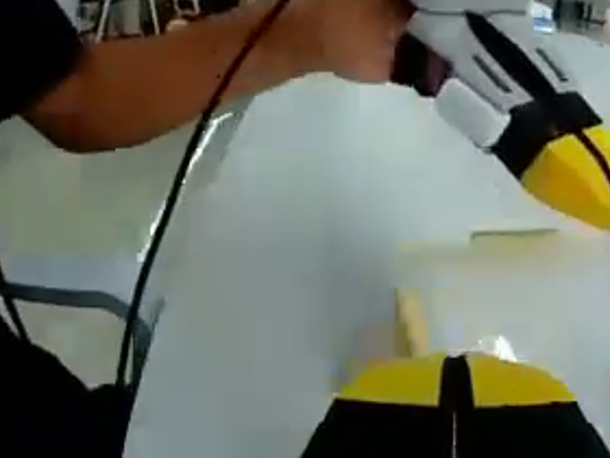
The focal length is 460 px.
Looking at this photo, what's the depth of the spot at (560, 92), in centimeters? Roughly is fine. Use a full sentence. The spot at (560, 92) appears at a camera distance of 19 centimeters.
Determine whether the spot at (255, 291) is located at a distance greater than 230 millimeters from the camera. yes
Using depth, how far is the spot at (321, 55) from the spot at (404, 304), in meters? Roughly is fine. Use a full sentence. A straight line from the spot at (321, 55) to the spot at (404, 304) would be 0.16 meters long.
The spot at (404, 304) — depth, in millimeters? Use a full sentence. In this image, the depth of the spot at (404, 304) is roughly 291 millimeters.
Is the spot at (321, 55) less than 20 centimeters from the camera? no
